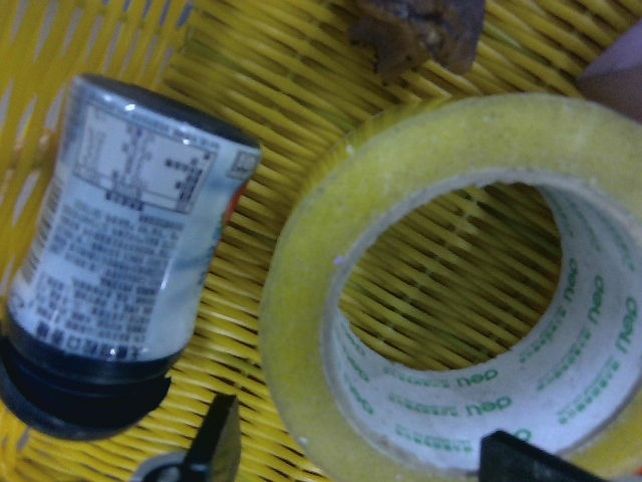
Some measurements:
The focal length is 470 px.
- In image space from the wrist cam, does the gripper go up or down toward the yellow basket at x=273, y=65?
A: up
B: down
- A: up
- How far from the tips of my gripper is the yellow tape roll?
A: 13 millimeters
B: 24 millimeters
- B: 24 millimeters
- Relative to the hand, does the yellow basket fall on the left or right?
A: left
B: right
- A: left
